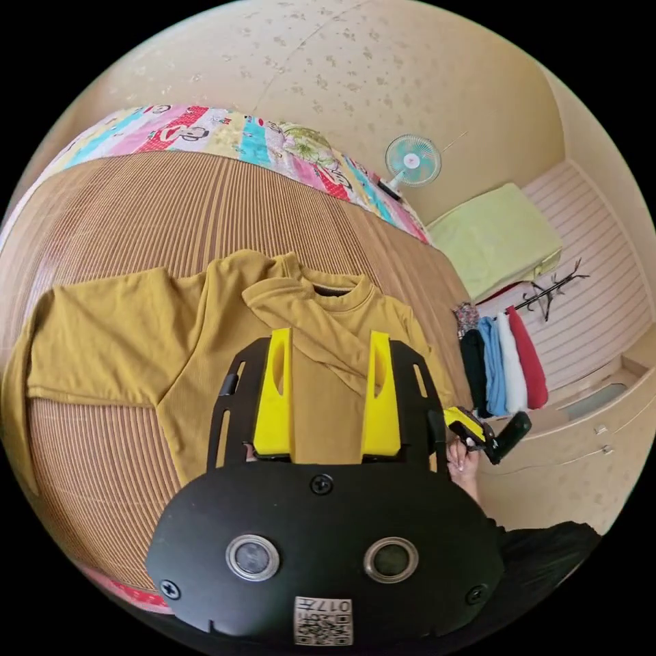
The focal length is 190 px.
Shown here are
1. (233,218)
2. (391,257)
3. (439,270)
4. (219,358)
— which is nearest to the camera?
(219,358)

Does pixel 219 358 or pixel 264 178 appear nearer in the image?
pixel 219 358

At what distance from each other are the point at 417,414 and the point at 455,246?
6.714 feet

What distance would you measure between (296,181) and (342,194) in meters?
0.184

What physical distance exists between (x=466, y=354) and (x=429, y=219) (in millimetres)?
1692

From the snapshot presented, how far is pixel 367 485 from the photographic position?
4.5cm

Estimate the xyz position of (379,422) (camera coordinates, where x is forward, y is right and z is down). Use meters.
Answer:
(0.069, 0.019, 0.035)

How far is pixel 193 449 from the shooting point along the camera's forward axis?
0.429 ft

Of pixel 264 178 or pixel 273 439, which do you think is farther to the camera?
pixel 264 178

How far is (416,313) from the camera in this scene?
476mm

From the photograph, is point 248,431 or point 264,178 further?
point 264,178

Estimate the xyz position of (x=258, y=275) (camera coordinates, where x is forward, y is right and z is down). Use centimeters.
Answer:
(23.0, -9.4, -7.4)

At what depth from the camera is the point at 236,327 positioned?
0.654 feet

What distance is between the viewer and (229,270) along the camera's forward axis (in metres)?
0.199

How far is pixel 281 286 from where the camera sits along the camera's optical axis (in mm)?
237

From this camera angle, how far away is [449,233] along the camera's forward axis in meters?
1.538

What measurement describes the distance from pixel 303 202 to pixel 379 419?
1.637 ft

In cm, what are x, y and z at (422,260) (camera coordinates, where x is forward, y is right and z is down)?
(70.1, 37.0, -29.7)

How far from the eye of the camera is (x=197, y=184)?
0.777 feet

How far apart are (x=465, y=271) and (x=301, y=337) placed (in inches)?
73.75

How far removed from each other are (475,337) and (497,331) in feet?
0.269

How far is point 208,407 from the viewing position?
157mm

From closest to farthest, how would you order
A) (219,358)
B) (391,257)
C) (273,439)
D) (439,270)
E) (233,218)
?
(273,439)
(219,358)
(233,218)
(391,257)
(439,270)
